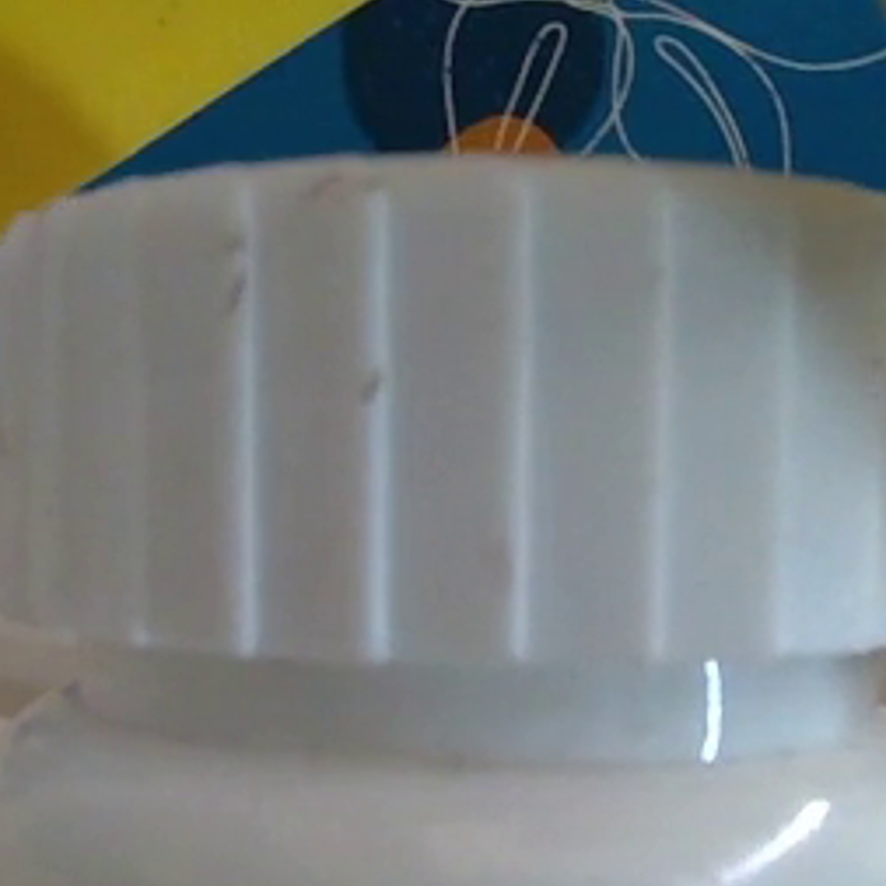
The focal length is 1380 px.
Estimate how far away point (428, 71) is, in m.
0.575
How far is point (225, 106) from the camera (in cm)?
58.1
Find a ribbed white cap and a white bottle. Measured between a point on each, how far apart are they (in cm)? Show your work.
Ribbed white cap: pixel (443, 411), depth ≈ 4.2 cm
White bottle: pixel (474, 877), depth ≈ 4.3 cm
Gap across the image ≈ 1.4 cm
Depth gap = 4.3 - 4.2 = 0.1 cm
Distance = √(gap across the image² + depth gap²) = √(1.4² + 0.1²) = 1.4 cm
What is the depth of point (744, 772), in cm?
4.6
